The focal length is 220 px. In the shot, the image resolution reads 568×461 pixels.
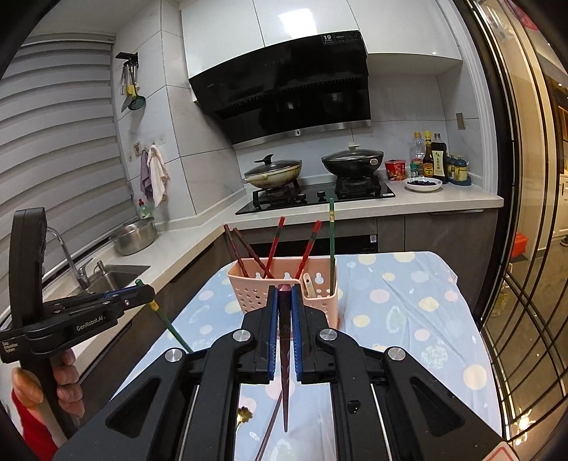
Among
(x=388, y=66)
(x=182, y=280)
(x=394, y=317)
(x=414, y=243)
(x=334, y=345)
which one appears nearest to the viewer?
(x=334, y=345)

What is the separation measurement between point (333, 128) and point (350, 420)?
1.364 meters

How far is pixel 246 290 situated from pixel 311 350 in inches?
12.28

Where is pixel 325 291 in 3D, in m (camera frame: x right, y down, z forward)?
(0.075, 0.099, 0.397)

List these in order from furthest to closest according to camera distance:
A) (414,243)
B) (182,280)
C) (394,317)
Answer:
(414,243), (182,280), (394,317)

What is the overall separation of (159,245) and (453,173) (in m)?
1.537

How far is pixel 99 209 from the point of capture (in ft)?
2.844

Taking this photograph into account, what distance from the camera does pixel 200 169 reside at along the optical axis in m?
1.063

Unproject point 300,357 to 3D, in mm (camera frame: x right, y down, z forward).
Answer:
(5, 44, 72)

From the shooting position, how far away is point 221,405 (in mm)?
47

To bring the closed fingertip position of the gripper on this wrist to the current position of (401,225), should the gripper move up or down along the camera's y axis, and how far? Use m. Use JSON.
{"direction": "up", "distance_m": 0.092}

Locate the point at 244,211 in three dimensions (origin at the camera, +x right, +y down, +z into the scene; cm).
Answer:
(-20.2, -13.1, 106.6)

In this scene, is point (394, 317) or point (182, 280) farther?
point (182, 280)

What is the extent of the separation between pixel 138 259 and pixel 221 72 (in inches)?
38.64

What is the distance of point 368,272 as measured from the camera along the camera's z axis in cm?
53.2

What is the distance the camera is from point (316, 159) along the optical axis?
52.50 inches

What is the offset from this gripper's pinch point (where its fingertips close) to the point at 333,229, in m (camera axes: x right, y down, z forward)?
(0.078, -0.051, 0.227)

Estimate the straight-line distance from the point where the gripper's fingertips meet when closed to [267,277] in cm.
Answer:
27.6

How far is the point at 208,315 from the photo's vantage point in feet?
1.630

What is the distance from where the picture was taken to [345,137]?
1.227 meters

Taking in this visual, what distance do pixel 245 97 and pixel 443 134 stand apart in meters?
1.230

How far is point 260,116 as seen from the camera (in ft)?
3.812

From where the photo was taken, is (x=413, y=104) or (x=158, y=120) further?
(x=413, y=104)

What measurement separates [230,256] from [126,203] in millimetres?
738

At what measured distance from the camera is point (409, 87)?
964 mm

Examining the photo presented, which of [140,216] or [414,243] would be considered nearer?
[414,243]

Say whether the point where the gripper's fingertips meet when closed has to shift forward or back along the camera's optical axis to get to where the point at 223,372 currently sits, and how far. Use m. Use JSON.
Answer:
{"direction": "back", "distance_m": 0.070}
